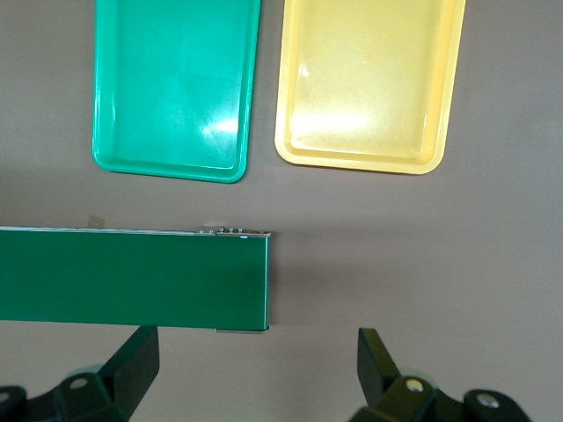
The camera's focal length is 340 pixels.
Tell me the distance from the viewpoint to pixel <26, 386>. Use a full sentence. From where the picture was taken, pixel <26, 386> is about 635 millimeters away.
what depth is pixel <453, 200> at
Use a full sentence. The estimated depth of pixel <453, 200> from the camera is 563 millimeters.
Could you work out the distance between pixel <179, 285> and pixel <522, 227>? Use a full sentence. The Euclidean distance from pixel <179, 285> to pixel <522, 227> measures 572 millimeters.
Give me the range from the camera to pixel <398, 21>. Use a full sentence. The picture puts pixel <398, 21> at a depth of 528 millimeters.
